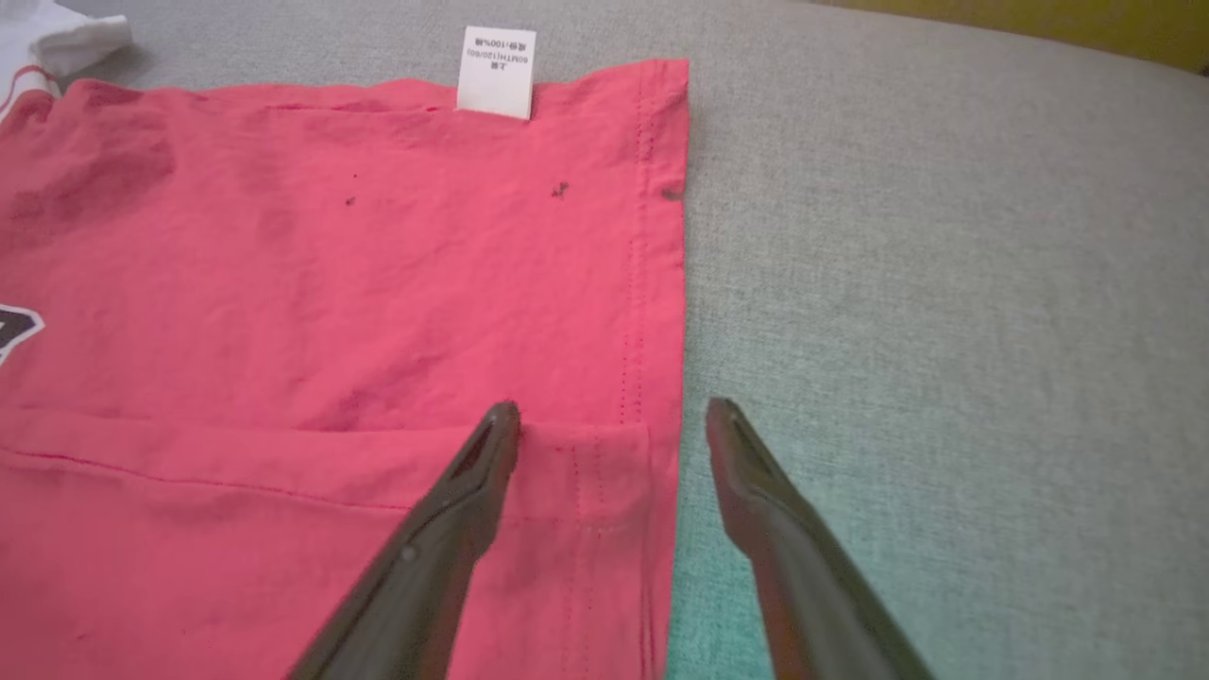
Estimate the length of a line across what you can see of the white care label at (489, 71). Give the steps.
Actual size: about 2.6 cm
Edges: (459, 69), (533, 75)
Size in the image = sqrt((533 - 459)^2 + (75 - 69)^2) = 74 px
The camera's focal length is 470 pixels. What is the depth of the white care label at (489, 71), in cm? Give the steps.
Distance from the camera = focal length * actual size / size in the image = 470 * 2.6 / 74 = 16.5 cm
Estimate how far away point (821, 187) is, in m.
0.163
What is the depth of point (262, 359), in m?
0.138
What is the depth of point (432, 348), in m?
0.137
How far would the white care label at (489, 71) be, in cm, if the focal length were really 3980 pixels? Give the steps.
Distance from the camera = focal length * actual size / size in the image = 3980 * 2.6 / 74 = 139.8 cm
